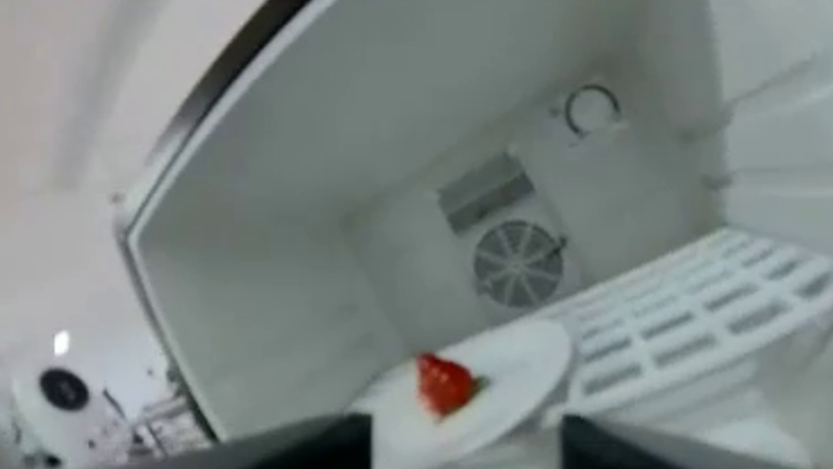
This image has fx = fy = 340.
Question: From the camera, how far is the round fan grille? (in m) Return JSON.
Answer: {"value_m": 0.31}

Question: Tell me if the round fan grille is wider than 0.1 m. Return JSON.
Answer: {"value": false}

